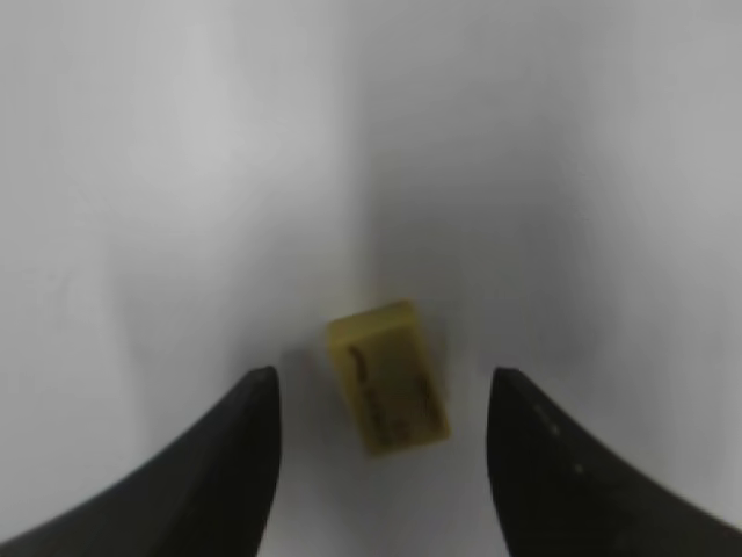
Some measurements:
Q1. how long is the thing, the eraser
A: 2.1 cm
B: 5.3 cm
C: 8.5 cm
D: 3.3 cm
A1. D

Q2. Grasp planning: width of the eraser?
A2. 2.2 cm

